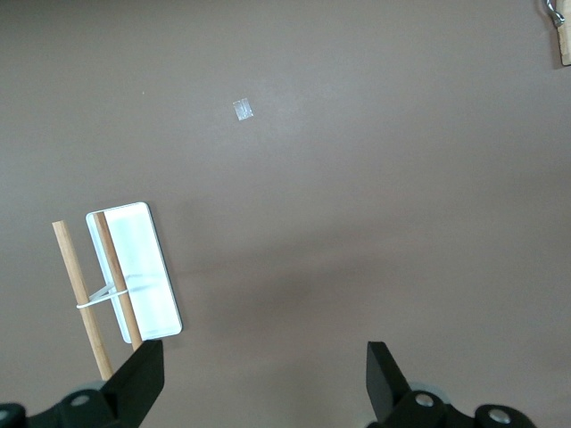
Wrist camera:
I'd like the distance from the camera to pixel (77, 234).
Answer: 0.582m
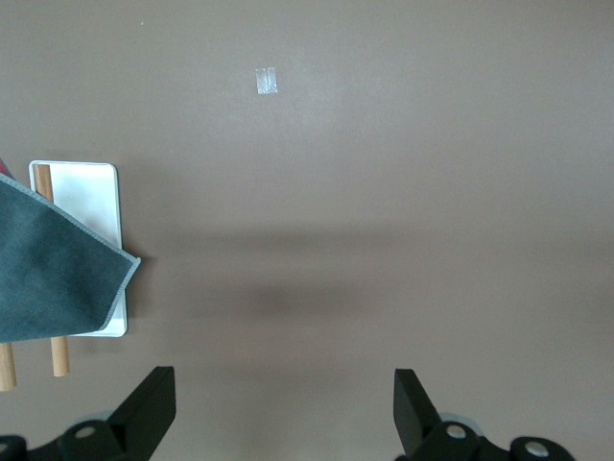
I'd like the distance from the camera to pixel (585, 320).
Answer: 0.540m
